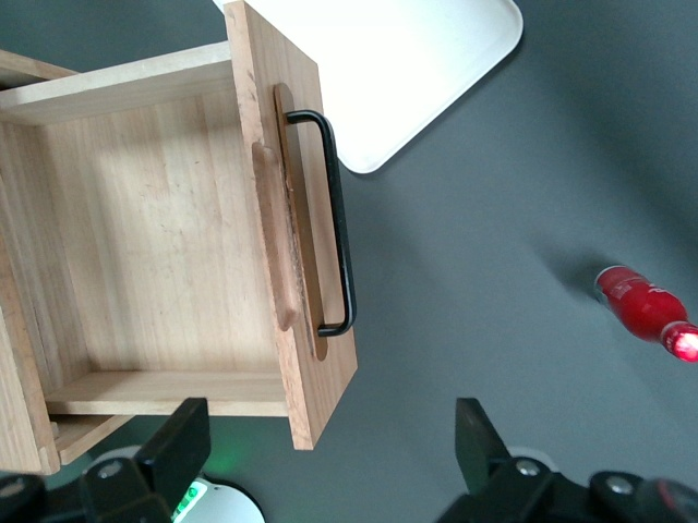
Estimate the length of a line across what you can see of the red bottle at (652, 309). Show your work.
Physical size ≈ 5.0 cm
Opposite edges: (636, 336), (664, 290)
Size in pixels = √((664 − 636)² + (336 − 290)²) = 54 px
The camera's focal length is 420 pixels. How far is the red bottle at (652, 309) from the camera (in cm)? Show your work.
Distance = focal length × physical size ÷ size in pixels = 420 × 5.0 ÷ 54 = 38.9 cm
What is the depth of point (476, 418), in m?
0.121
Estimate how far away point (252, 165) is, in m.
0.272
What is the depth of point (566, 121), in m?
0.495
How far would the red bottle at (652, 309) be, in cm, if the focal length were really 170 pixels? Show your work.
Distance = focal length × physical size ÷ size in pixels = 170 × 5.0 ÷ 54 = 15.7 cm
